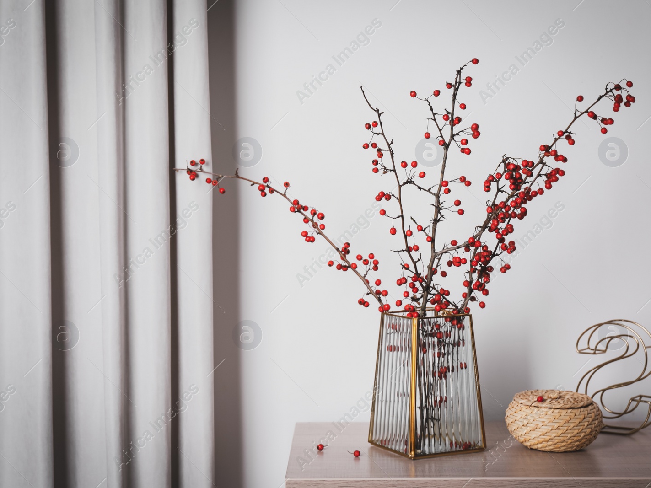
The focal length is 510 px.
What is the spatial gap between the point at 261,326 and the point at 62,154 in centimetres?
63

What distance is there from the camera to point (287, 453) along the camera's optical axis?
4.43 feet

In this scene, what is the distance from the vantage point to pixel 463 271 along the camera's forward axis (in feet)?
4.40

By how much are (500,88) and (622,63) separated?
0.34m

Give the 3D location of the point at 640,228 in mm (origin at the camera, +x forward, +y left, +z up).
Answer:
(1362, -857, 42)

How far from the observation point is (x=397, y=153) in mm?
1363

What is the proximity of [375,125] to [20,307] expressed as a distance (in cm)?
86

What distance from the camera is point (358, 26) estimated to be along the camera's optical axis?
1374mm

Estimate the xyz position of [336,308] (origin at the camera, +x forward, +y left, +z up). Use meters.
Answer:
(1.36, -0.03, -0.17)

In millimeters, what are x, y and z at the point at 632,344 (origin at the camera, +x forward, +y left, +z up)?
(1353, -830, -270)

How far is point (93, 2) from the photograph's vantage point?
46.2 inches

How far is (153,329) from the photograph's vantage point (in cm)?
117

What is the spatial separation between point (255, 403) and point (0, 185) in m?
0.79

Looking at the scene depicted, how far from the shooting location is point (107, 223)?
1.15 metres

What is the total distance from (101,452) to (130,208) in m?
0.56

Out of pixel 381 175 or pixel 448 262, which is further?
pixel 381 175

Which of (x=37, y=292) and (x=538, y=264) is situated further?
(x=538, y=264)

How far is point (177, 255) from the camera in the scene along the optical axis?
1221 mm

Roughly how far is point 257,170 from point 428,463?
818 millimetres

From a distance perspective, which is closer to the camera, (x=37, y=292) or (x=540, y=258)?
(x=37, y=292)

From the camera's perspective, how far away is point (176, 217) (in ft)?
4.03
